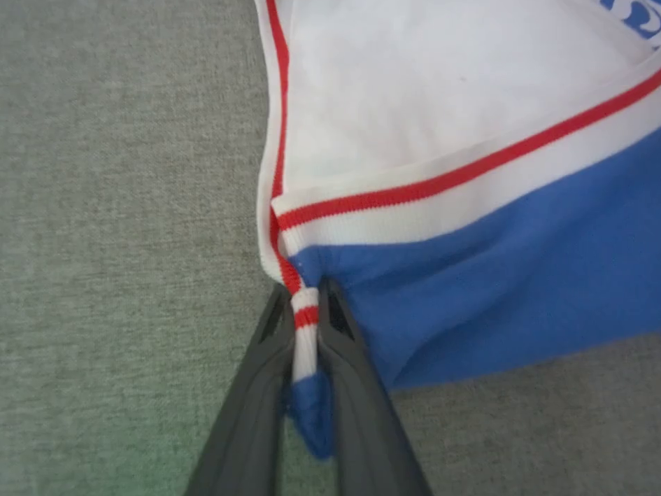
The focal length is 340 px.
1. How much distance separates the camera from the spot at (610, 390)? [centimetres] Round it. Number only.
11
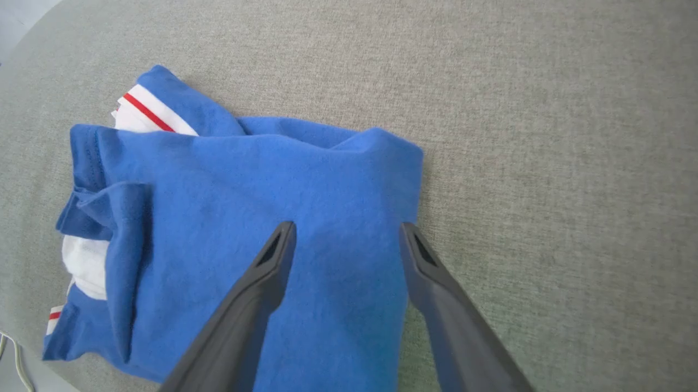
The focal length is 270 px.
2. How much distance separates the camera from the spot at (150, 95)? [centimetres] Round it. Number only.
18
